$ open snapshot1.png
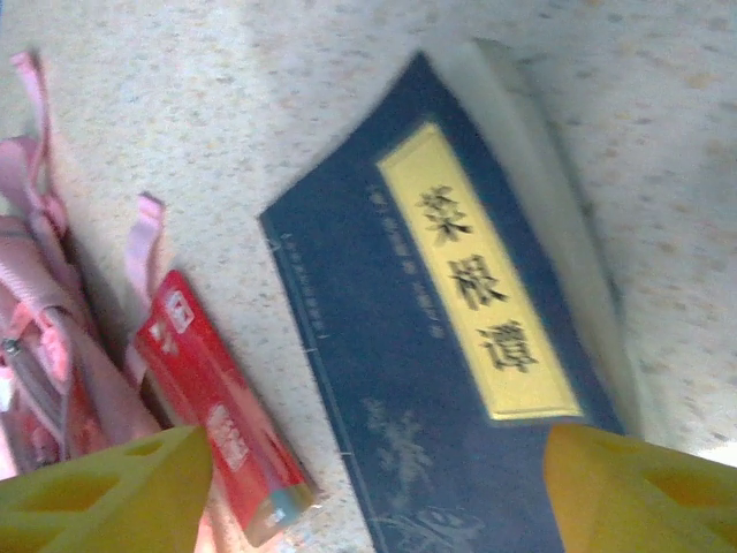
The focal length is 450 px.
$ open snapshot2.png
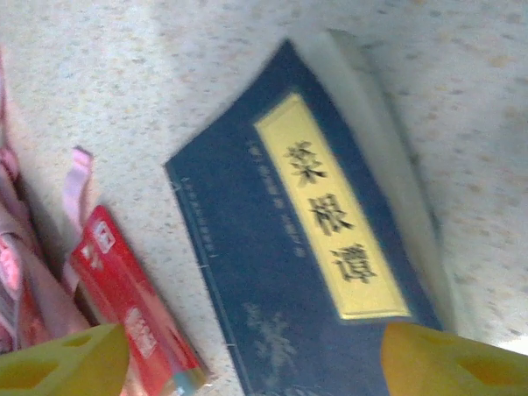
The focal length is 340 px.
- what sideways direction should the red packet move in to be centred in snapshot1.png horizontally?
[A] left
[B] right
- B
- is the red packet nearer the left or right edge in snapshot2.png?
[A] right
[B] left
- B
